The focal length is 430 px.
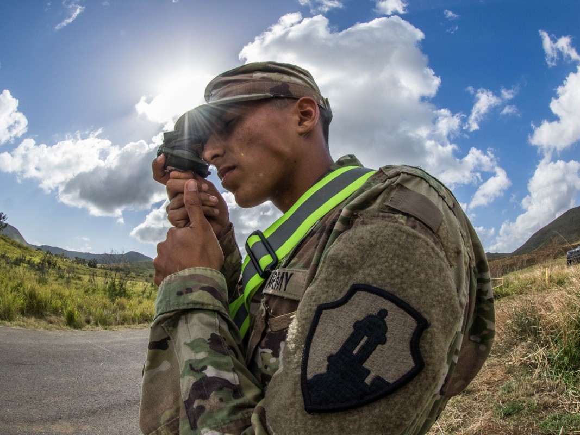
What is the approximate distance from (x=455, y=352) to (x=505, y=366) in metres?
5.54

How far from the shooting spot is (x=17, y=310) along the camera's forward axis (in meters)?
9.03

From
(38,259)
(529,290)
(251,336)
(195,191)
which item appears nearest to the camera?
(251,336)

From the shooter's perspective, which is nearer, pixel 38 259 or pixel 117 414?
pixel 117 414

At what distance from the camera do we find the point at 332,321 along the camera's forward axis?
89 centimetres

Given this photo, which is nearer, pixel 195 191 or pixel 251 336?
pixel 251 336

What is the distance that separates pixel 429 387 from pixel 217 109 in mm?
1289

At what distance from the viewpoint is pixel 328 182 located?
1437 millimetres

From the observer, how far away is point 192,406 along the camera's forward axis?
1035 millimetres

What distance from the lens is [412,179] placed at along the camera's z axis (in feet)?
3.48

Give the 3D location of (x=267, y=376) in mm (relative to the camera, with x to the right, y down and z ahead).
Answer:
(-60, 426, 1147)

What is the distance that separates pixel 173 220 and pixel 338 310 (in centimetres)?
86

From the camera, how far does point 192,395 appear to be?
3.43ft

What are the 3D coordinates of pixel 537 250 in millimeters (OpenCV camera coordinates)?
(10874, 1439, 18435)

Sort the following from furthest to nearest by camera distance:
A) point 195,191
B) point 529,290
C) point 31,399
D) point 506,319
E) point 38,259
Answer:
point 38,259
point 529,290
point 506,319
point 31,399
point 195,191

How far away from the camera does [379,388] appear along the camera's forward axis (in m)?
0.84

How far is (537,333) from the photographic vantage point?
19.4 feet

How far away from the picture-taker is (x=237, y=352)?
3.88 ft

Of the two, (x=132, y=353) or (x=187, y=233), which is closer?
(x=187, y=233)

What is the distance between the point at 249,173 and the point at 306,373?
3.14 ft

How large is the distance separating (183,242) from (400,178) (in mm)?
747

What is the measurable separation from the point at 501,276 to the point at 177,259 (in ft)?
73.1

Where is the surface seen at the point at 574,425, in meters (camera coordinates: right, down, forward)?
(2.56, 1.87, 3.76)
